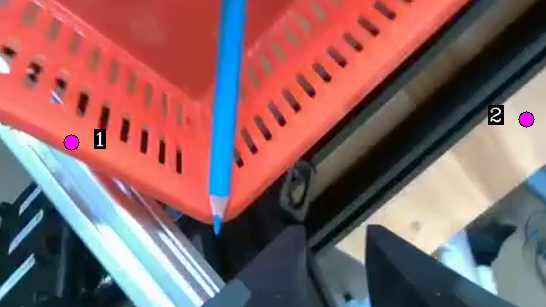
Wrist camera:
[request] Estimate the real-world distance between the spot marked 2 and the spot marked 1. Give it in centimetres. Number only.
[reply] 25.2
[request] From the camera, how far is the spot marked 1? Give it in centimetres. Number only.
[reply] 12.1
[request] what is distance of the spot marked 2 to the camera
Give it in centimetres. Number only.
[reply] 24.9
